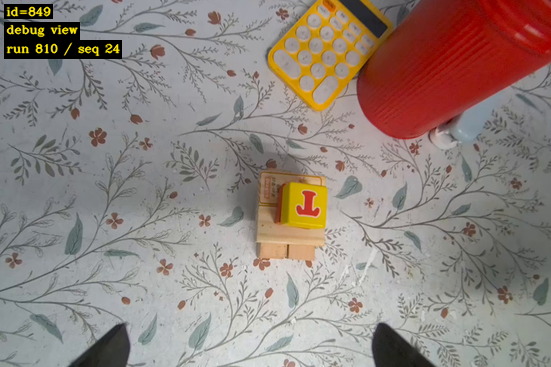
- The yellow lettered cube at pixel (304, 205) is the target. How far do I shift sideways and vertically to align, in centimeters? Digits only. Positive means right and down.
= [+4.1, -0.3]
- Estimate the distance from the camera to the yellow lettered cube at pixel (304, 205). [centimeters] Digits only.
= 17.9
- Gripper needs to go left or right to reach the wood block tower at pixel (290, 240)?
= right
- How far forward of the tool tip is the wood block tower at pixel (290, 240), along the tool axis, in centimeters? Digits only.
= 11.1
